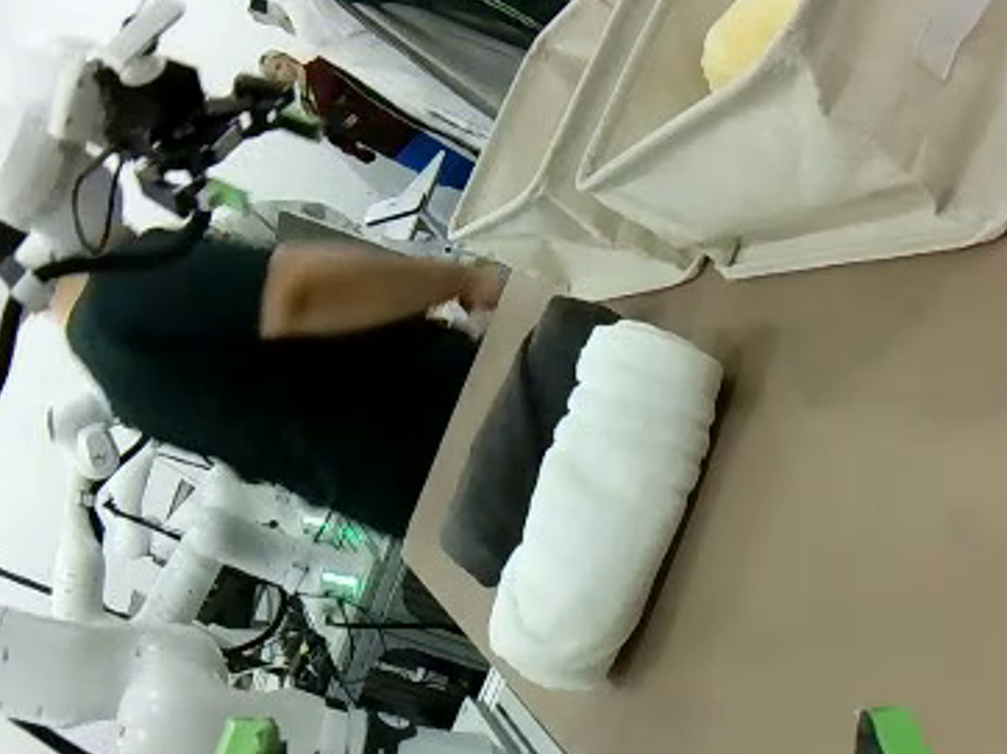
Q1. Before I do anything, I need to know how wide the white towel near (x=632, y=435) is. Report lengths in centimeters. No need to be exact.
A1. 8

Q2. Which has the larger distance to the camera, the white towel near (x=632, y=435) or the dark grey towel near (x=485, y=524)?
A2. dark grey towel

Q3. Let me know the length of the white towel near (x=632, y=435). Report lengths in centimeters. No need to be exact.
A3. 21

